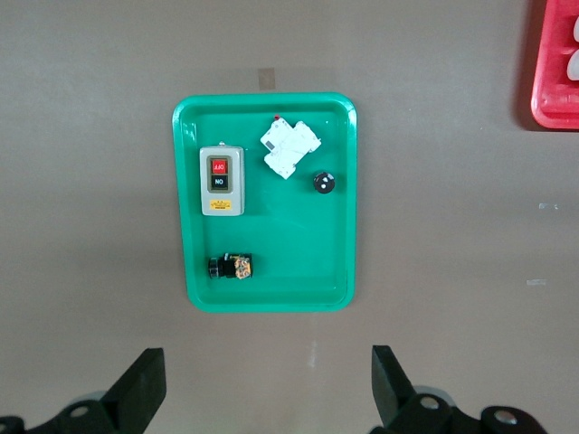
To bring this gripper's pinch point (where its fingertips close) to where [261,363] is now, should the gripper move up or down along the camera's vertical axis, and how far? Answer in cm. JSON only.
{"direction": "down", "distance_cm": 18.9}

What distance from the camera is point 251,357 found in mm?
613

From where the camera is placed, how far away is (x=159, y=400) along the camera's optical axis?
0.465 ft

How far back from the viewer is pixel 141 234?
1.863 ft

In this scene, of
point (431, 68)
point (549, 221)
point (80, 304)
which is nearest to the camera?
point (431, 68)

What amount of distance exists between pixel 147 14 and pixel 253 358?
0.57 meters

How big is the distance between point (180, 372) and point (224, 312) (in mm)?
145

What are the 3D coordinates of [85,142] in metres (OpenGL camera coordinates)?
(-0.320, 0.121, -0.537)

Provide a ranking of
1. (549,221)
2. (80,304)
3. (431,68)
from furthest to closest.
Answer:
1. (80,304)
2. (549,221)
3. (431,68)

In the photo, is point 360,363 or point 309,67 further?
point 360,363

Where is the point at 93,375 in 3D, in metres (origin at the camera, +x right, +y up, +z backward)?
(-0.359, -0.280, -0.627)

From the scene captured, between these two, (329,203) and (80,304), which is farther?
(80,304)

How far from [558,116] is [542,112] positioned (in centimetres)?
2.8

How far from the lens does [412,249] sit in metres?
0.56

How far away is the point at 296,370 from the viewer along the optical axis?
2.022 feet

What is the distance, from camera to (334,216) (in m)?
0.55

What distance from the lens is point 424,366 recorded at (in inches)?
24.01

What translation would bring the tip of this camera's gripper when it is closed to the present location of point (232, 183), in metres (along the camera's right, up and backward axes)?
(-0.074, 0.114, -0.329)

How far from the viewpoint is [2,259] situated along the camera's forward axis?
1.908 feet

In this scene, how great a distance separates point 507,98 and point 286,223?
0.38 metres

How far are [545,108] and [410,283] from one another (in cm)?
32.7

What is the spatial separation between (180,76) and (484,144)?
0.47m

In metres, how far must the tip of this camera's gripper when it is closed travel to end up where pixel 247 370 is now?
0.50

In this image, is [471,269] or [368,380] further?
[368,380]

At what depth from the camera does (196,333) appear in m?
0.60

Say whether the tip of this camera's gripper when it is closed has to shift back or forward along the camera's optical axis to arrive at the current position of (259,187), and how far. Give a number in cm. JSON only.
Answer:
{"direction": "forward", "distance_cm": 38.2}

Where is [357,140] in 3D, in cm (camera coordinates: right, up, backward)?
(9.9, 12.1, -52.9)
